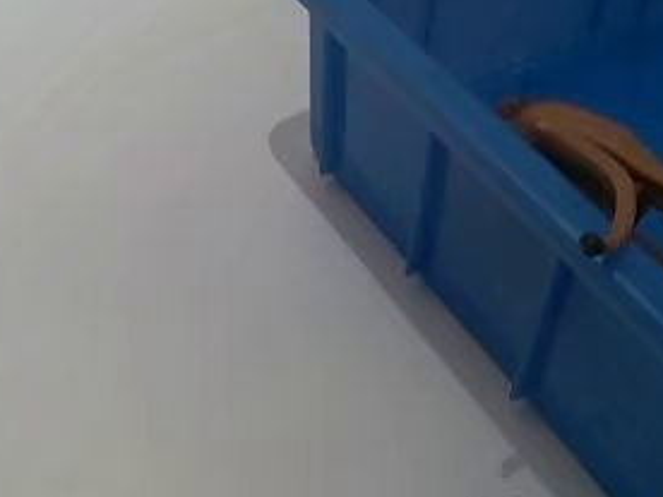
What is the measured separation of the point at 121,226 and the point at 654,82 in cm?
18.2

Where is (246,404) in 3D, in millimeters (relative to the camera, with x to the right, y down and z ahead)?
(-21, 38, 231)

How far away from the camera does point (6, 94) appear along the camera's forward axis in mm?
299

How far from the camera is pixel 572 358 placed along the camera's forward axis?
208 mm

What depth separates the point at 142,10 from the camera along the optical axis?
0.34 meters

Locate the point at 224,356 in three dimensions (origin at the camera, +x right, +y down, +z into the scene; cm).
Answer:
(-2.7, 2.7, 24.0)

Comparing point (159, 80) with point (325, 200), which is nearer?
point (325, 200)

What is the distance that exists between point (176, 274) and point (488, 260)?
0.281 feet

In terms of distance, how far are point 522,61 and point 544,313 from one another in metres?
0.14

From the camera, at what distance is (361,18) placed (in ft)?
0.71

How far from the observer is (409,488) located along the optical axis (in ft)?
0.72

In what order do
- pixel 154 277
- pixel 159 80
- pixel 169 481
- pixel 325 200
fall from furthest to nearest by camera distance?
pixel 159 80 > pixel 325 200 > pixel 154 277 > pixel 169 481

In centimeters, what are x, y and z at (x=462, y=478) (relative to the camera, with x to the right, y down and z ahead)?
(3.0, 5.3, 22.3)

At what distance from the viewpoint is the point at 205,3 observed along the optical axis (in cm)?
34.1

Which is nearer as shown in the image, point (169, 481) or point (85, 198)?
point (169, 481)

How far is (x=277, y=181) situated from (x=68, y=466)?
0.11 m

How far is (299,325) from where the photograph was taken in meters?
0.25

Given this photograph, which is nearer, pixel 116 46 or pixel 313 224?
pixel 313 224

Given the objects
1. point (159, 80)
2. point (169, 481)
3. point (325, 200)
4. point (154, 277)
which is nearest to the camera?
point (169, 481)

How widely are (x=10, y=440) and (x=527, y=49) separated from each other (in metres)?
0.20

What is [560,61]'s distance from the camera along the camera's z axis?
322 millimetres

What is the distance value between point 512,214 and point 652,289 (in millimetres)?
42

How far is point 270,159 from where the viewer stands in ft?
0.95
